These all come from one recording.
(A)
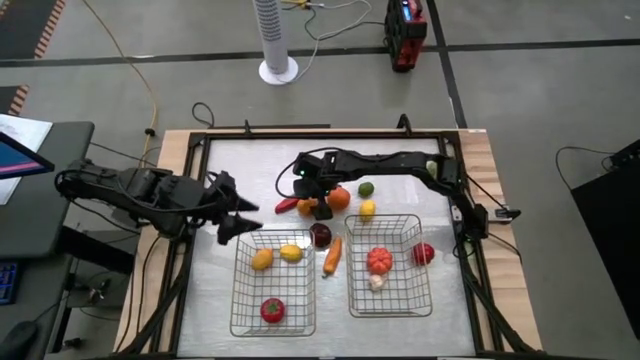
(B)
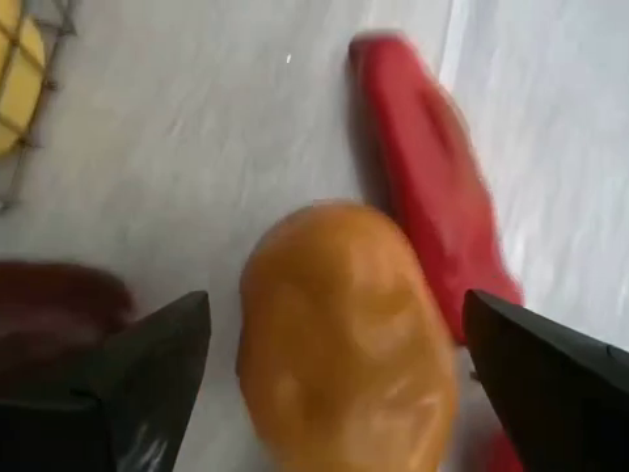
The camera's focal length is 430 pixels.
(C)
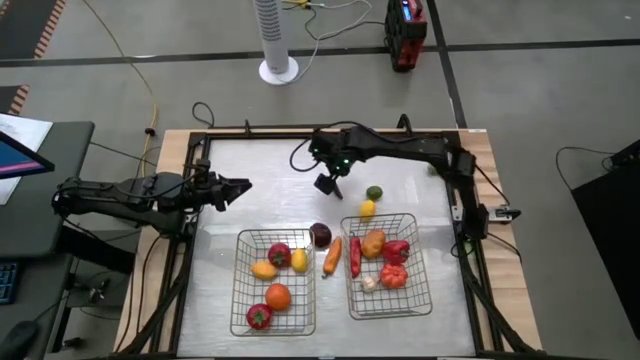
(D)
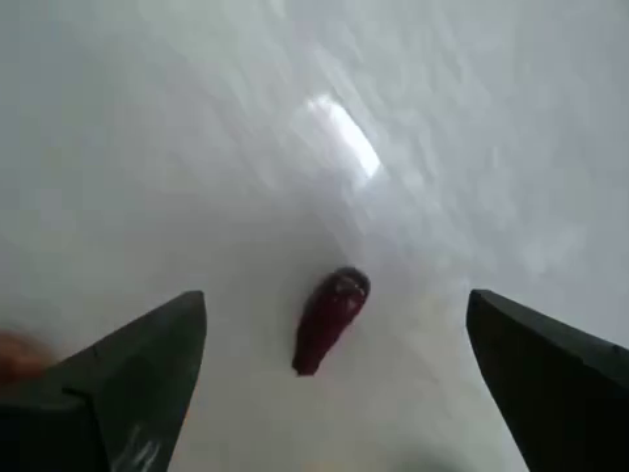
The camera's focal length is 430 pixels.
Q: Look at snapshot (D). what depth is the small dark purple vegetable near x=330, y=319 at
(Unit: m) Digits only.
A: 0.195
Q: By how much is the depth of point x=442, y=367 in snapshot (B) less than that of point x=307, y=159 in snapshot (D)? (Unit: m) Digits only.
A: 0.091
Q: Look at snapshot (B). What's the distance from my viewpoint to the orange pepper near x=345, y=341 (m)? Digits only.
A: 0.112
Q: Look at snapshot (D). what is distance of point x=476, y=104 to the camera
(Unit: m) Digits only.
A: 0.203
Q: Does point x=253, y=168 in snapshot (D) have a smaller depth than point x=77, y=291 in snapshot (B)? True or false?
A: false
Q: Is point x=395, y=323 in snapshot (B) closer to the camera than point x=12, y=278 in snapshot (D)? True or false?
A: true
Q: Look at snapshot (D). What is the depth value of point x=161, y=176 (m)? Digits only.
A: 0.205
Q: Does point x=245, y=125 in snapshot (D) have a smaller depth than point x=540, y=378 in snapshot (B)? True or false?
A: false
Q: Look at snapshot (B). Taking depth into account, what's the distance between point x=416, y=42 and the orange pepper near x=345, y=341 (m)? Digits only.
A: 0.140
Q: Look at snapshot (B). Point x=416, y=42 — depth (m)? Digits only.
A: 0.187
